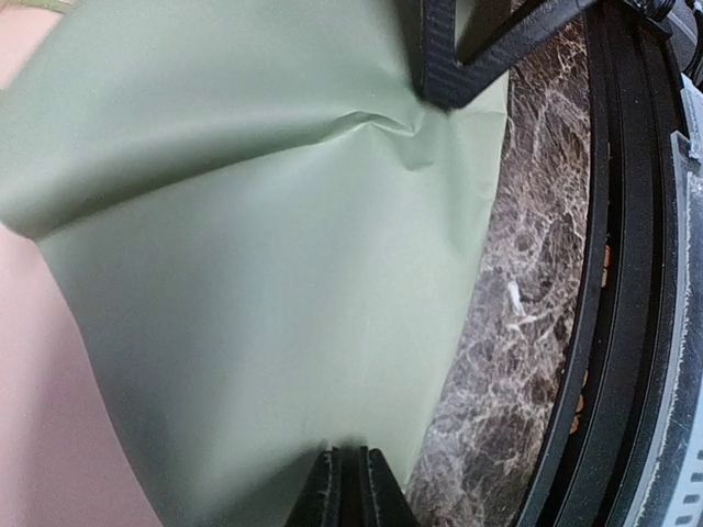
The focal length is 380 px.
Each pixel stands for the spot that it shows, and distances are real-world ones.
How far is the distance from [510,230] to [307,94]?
0.257 ft

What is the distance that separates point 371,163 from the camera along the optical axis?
10.6 centimetres

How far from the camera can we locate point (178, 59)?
0.105 metres

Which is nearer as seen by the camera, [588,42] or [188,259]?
[188,259]

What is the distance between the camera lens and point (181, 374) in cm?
8.9

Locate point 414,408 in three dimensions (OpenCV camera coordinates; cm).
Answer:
(2.0, 4.0, 9.9)

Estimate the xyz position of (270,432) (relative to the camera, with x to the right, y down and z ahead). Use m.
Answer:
(-0.019, 0.044, 0.091)

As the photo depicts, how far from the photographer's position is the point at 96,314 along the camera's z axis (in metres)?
0.088

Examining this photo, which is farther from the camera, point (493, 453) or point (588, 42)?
point (588, 42)

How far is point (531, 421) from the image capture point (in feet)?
0.340

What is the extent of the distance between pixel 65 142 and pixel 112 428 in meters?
0.086

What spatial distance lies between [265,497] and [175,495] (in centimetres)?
2.5

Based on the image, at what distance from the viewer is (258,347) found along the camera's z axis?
9.4cm

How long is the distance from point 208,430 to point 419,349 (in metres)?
0.061

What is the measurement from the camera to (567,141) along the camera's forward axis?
0.417 feet

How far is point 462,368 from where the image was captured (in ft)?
0.345

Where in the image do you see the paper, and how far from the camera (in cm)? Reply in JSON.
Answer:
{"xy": [275, 253], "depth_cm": 9.8}

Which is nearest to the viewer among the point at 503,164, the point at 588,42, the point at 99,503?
the point at 99,503
